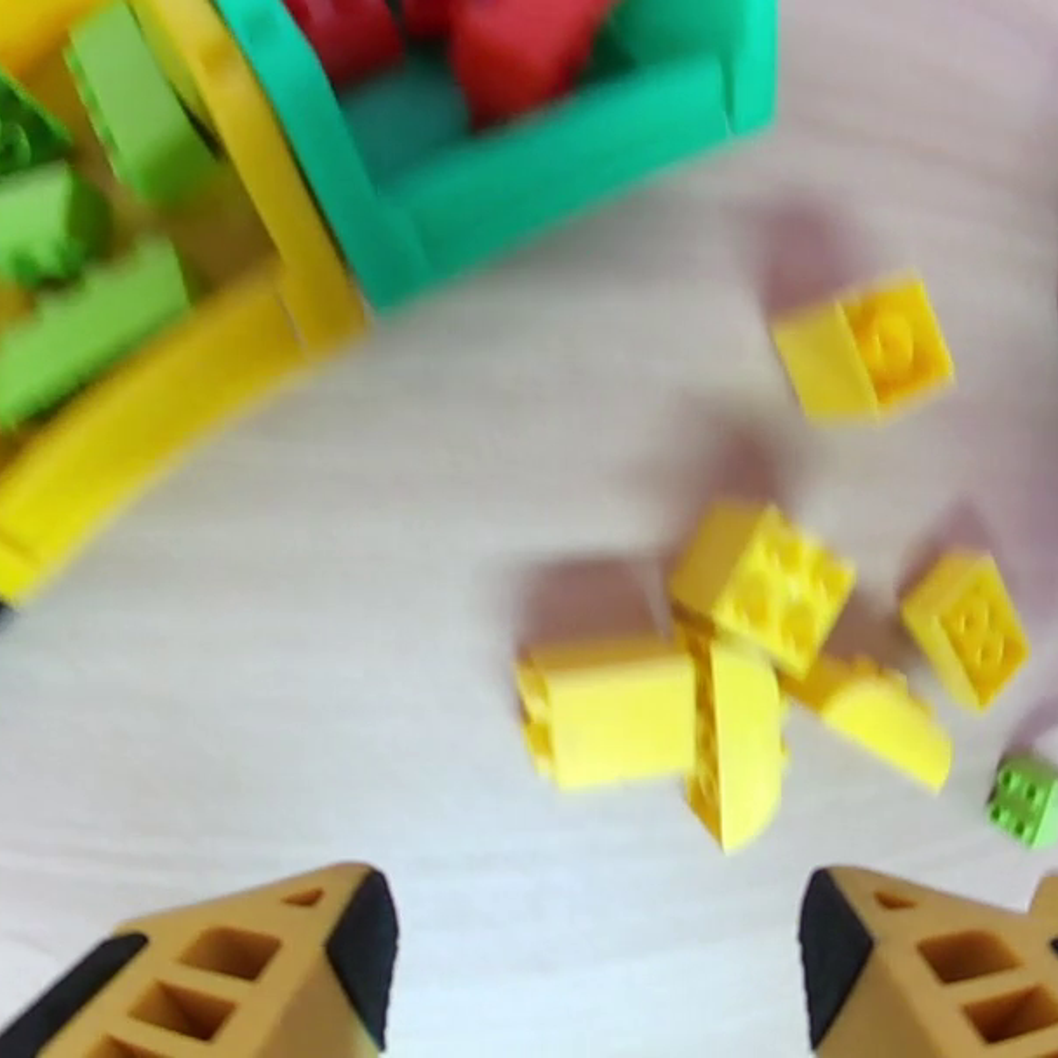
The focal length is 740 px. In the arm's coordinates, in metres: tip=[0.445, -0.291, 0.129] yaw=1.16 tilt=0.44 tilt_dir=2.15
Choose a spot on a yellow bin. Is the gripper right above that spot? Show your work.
Yellow bin: at (152, 416)
Going straight down, the gripper lands at: (490, 666)
Gap right in the image ≈ -0.082 m
Gap up in the image ≈ 0.070 m
Image right, in the arm's axes = (cos(yaw), sin(yaw)) = (cos(1.16), sin(1.16)) = (0.399, 0.917)
Image up, in the arm's axes = (-sin(yaw), cos(yaw)) = (-0.917, 0.399)
Move = gap right × image right + gap up × image up = -0.082 × (0.399, 0.917) + 0.070 × (-0.917, 0.399) = (-0.097, -0.047) m
Goal = tip + move = (0.445, -0.291) + (-0.097, -0.047) = (0.348, -0.338) m
Length of the move = √((-0.097)² + (-0.047)²) = 0.108 m
Lined up (within 0.02 m)? 0.108 ≥ 0.02, so no
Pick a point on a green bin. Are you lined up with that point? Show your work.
Green bin: at (554, 155)
Going straight down, the gripper lands at: (490, 666)
Gap right in the image ≈ 0.008 m
Gap up in the image ≈ 0.129 m
Image right, in the arm's axes = (cos(yaw), sin(yaw)) = (cos(1.16), sin(1.16)) = (0.399, 0.917)
Image up, in the arm's axes = (-sin(yaw), cos(yaw)) = (-0.917, 0.399)
Move = gap right × image right + gap up × image up = 0.008 × (0.399, 0.917) + 0.129 × (-0.917, 0.399) = (-0.115, 0.059) m
Goal = tip + move = (0.445, -0.291) + (-0.115, 0.059) = (0.330, -0.232) m
Length of the move = √((-0.115)² + 0.059²) = 0.129 m
Lined up (within 0.02 m)? 0.129 ≥ 0.02, so no
